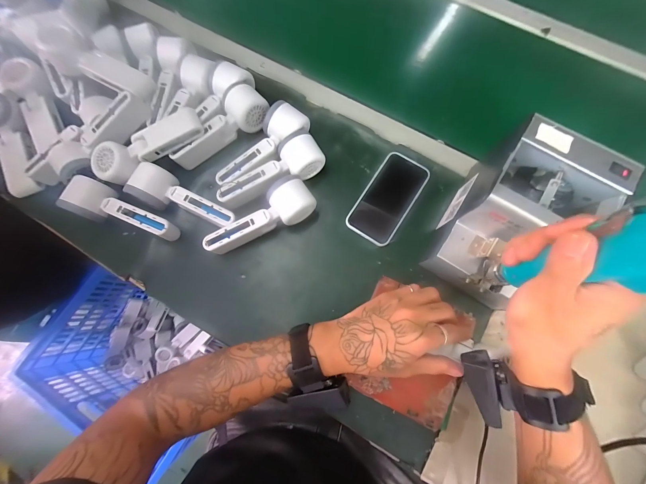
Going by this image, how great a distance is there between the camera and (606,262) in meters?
0.176

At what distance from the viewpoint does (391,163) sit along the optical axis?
0.436 metres

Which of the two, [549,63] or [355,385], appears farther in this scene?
[549,63]

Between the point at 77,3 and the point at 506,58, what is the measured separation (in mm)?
754

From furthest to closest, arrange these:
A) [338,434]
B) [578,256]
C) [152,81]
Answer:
[338,434]
[152,81]
[578,256]

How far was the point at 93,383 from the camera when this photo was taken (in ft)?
2.522

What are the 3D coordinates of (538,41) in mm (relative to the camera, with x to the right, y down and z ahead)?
(395, -367, 505)

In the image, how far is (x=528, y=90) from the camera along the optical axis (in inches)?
21.29

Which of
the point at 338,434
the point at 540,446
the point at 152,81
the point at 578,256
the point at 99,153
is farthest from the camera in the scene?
the point at 338,434

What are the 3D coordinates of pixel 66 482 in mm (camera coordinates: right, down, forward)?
(-206, 193, 221)

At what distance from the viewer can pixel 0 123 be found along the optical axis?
1.320 ft

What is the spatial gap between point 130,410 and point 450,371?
0.340 meters

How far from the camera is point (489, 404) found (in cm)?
27.7

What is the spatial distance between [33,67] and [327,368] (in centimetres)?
61.9

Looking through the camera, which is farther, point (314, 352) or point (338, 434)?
point (338, 434)

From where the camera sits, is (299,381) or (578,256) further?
(299,381)

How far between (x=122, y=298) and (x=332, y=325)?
2.612ft

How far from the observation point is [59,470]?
233 mm

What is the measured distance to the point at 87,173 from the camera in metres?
0.390

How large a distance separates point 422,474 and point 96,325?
0.889 metres

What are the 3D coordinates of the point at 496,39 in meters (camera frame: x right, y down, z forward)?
(0.341, -0.400, 0.543)

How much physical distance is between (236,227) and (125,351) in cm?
74.3

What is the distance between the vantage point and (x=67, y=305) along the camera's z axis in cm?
66.2
